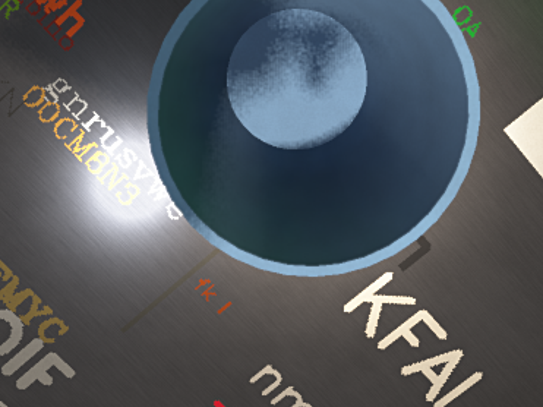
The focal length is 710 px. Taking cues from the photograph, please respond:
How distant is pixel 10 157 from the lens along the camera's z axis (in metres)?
0.293

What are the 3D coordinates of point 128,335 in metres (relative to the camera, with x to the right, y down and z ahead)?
(-0.063, 0.058, 0.315)

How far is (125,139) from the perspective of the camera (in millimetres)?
291

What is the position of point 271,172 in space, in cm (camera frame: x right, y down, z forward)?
(0.0, -1.2, 26.1)

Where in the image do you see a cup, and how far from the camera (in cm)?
(313, 110), 28.5 cm

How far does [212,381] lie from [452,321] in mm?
110

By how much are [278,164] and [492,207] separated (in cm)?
9.7

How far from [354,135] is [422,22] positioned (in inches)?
3.32

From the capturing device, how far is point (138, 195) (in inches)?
11.73

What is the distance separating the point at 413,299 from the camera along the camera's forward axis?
12.28 inches

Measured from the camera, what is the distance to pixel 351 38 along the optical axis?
0.909ft

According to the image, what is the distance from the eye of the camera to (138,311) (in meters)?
0.312

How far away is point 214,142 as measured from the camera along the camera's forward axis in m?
0.242

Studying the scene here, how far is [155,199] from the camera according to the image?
0.979 feet
